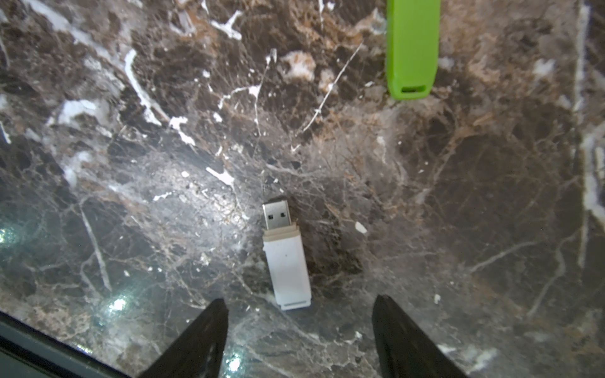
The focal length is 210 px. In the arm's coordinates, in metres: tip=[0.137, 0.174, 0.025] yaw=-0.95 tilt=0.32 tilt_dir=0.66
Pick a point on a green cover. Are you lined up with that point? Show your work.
Green cover: at (412, 16)
Where the gripper would land: (302, 293)
Error right in the image ≈ 0.043 m
Error up in the image ≈ 0.115 m
Image right, in the arm's axes = (cos(yaw), sin(yaw)) = (cos(-0.95), sin(-0.95)) = (0.582, -0.813)
Image up, in the arm's axes = (-sin(yaw), cos(yaw)) = (0.813, 0.582)
Move = error right × image right + error up × image up = 0.043 × (0.582, -0.813) + 0.115 × (0.813, 0.582) = (0.119, 0.032) m
Goal = tip + move = (0.137, 0.174) + (0.119, 0.032) = (0.256, 0.206) m
Length of the move = √(0.119² + 0.032²) = 0.123 m
Lined up (within 0.02 m)? 0.123 ≥ 0.02, so no
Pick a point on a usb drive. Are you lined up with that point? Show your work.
Usb drive: at (282, 243)
Where the gripper would land: (302, 293)
Error right in the image ≈ -0.010 m
Error up in the image ≈ 0.024 m
Image right, in the arm's axes = (cos(yaw), sin(yaw)) = (cos(-0.95), sin(-0.95)) = (0.582, -0.813)
Image up, in the arm's axes = (-sin(yaw), cos(yaw)) = (0.813, 0.582)
Move = error right × image right + error up × image up = -0.010 × (0.582, -0.813) + 0.024 × (0.813, 0.582) = (0.014, 0.022) m
Goal = tip + move = (0.137, 0.174) + (0.014, 0.022) = (0.151, 0.196) m
Length of the move = √(0.014² + 0.022²) = 0.026 m
Lined up (within 0.02 m)? 0.026 ≥ 0.02, so no
